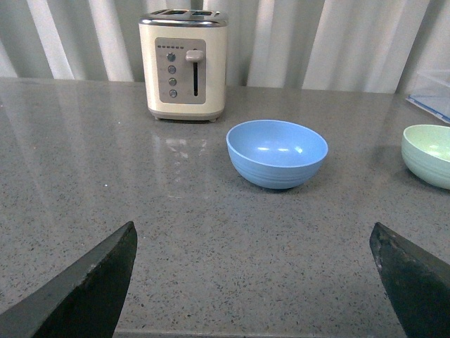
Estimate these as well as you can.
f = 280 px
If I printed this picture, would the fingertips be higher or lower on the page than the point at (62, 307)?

higher

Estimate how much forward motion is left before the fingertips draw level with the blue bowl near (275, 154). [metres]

approximately 0.315m

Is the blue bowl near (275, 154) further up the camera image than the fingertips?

yes

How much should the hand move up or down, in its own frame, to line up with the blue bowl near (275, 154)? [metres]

0.124m down

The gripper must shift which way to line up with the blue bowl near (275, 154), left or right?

right

